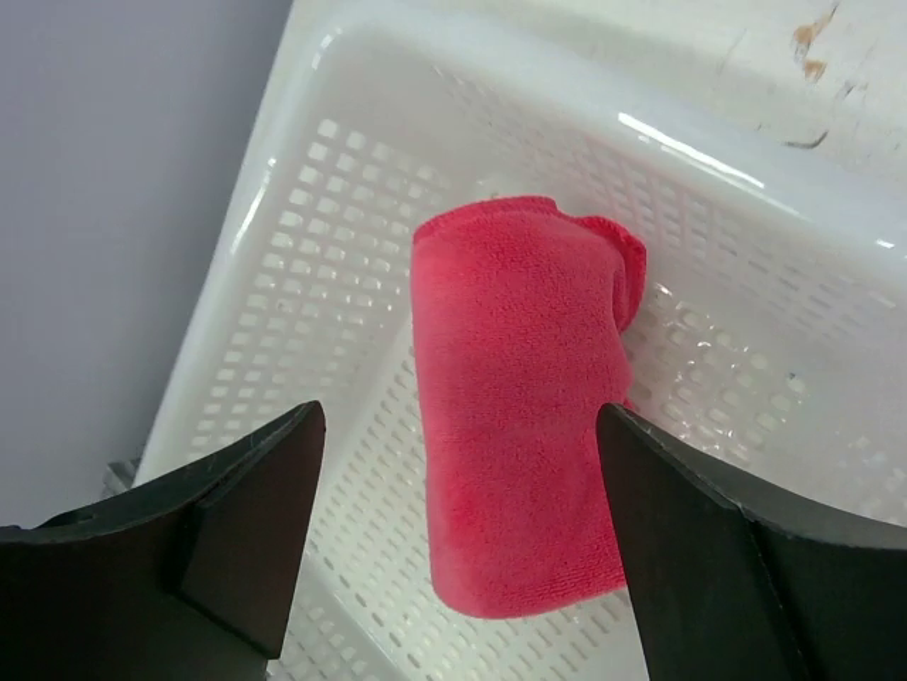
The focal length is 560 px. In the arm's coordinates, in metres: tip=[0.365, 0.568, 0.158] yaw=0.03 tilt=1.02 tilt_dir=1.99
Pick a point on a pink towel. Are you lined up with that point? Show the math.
Pink towel: at (527, 290)
Where the gripper would land, going straight down: (550, 404)
Gap right in the picture ≈ -0.005 m
Gap up in the picture ≈ 0.041 m
Picture right, in the arm's axes = (cos(yaw), sin(yaw)) = (cos(0.03), sin(0.03)) = (1.000, 0.030)
Picture up, in the arm's axes = (-sin(yaw), cos(yaw)) = (-0.030, 1.000)
Move = gap right * picture right + gap up * picture up = -0.005 * (1.000, 0.030) + 0.041 * (-0.030, 1.000) = (-0.006, 0.041) m
Target = tip + move = (0.365, 0.568) + (-0.006, 0.041) = (0.359, 0.609) m
Distance to move = sqrt((-0.006)^2 + 0.041^2) = 0.041 m
Lined up (within 0.02 m)? 0.041 >= 0.02, so no
